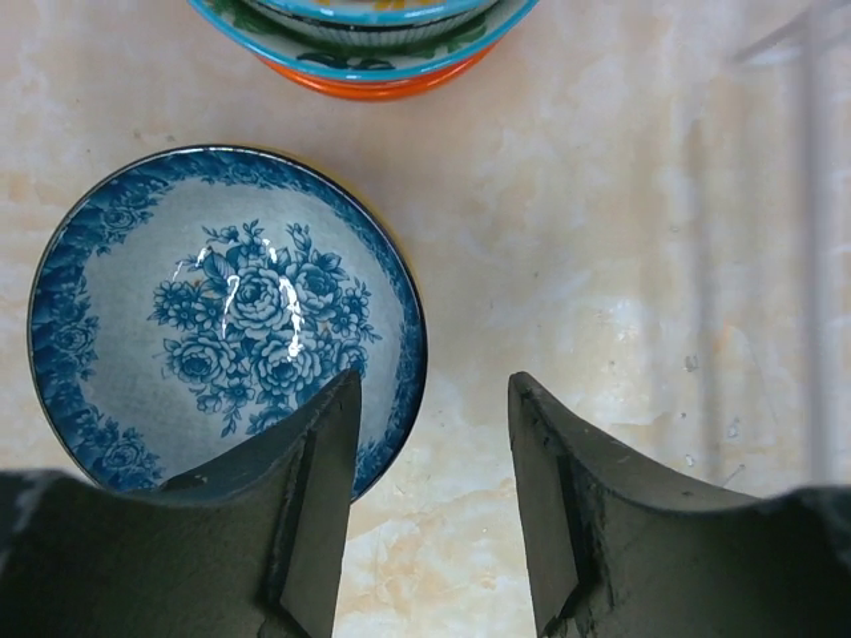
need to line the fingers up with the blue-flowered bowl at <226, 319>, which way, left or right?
left
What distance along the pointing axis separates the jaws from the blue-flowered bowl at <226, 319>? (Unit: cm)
4.3
